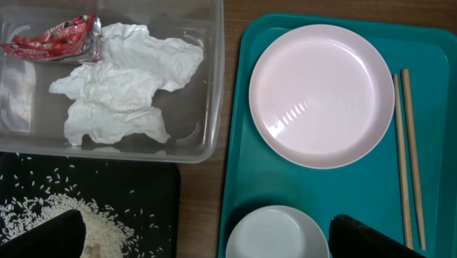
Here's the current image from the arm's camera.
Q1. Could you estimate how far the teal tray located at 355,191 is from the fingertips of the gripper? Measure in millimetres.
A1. About 324 mm.

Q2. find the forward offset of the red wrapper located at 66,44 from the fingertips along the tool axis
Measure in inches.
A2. About 10.3 in.

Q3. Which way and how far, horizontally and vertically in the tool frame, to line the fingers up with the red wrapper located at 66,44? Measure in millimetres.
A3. Left: 177 mm, up: 32 mm.

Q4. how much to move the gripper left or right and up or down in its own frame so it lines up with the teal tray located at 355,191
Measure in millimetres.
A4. Right: 200 mm, down: 150 mm.

